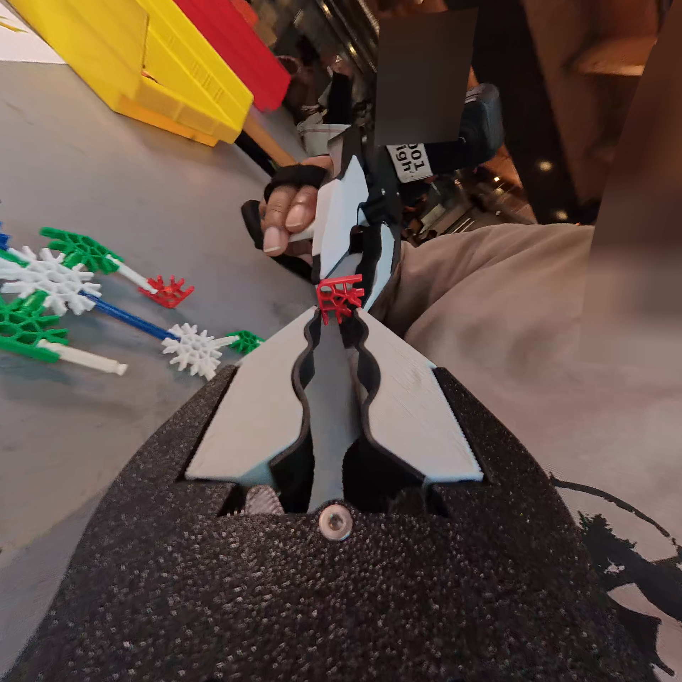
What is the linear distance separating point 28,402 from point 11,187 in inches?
5.85

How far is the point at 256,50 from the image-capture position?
0.611m

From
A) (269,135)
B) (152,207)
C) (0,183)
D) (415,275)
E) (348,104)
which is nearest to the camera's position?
(0,183)

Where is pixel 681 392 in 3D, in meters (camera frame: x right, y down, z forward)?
(0.228, 0.034, 0.192)

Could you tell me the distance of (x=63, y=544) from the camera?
0.344 feet

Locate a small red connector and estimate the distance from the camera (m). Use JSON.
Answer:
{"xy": [339, 298], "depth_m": 0.154}

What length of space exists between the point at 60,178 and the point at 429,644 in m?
0.316

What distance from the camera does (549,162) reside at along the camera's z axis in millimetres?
3859

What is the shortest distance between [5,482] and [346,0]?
6486 mm

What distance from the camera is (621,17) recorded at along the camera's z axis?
2684 millimetres

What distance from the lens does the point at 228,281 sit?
0.283 metres

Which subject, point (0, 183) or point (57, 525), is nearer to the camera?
point (57, 525)

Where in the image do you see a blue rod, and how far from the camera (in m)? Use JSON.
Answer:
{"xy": [125, 319], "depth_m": 0.164}

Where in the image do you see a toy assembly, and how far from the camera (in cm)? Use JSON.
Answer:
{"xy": [55, 291], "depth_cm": 14.0}

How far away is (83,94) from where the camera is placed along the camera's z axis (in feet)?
0.964

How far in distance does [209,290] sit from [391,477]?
9.38 inches

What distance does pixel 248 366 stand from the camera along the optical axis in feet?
0.313

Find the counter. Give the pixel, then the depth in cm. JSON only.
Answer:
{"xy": [155, 191], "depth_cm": 28.4}

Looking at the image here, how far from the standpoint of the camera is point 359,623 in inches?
1.61

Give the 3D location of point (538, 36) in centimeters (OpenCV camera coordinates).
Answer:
(203.1, -312.6, 294.0)

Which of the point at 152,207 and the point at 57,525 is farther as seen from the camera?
the point at 152,207
